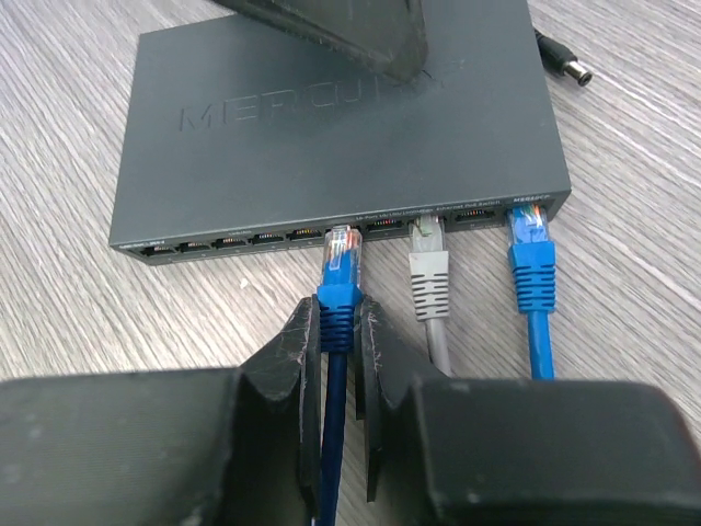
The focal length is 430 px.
For this image, determine the depth of the surface at (641, 354). I need it in inches.
=> ~5.3 inches
Guess how far the surface at (113, 24) is from the lens. I need it in inches.
=> ~9.0 inches
Let me know the depth of the surface at (565, 55). I need it in inches.
=> ~6.4 inches
Work out how much farther the surface at (264, 306) lies from the camera than the surface at (440, 187) does. I need it in inches.
=> ~1.0 inches
depth from camera for the surface at (480, 253)
I need it in inches.
=> ~6.0 inches
What distance separates the surface at (321, 99) from the camera? I need it in inches.
=> ~6.1 inches
How distant is the surface at (565, 55) from the surface at (440, 187)? I need it in inches.
=> ~3.2 inches
Tell me how far it is between the surface at (641, 354) and the surface at (321, 99). I need it in inches.
=> ~5.4 inches
